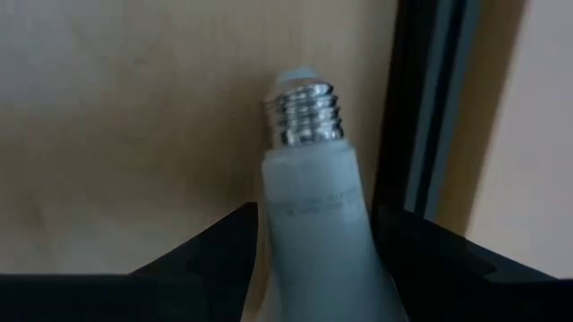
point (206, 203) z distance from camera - 11.7 cm
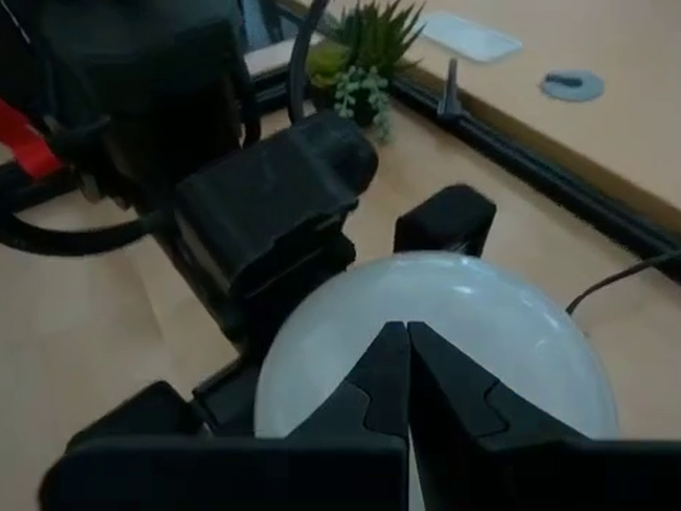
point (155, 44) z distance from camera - 15.3 cm
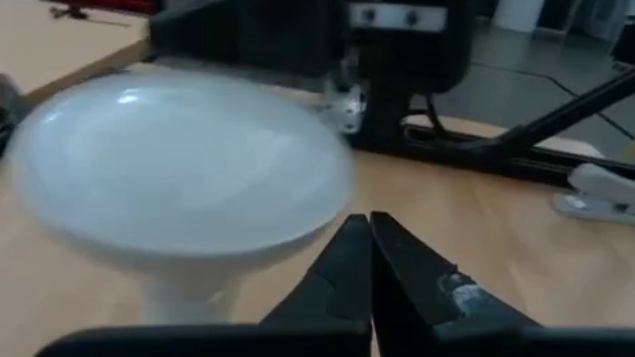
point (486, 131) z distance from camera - 65.1 cm
